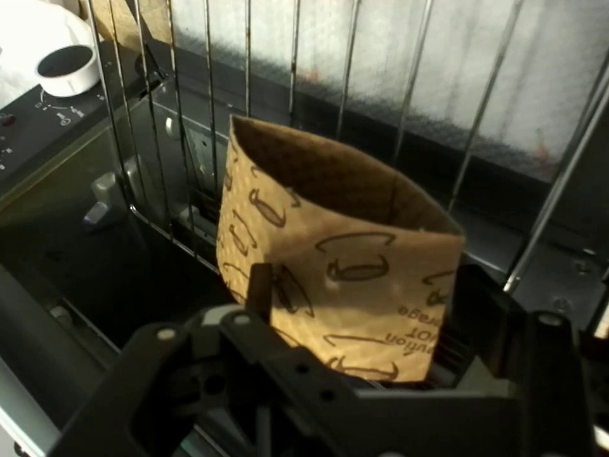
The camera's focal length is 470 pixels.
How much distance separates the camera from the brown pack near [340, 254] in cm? 14.5
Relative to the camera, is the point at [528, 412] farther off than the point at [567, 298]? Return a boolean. false
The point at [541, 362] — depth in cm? 9.9
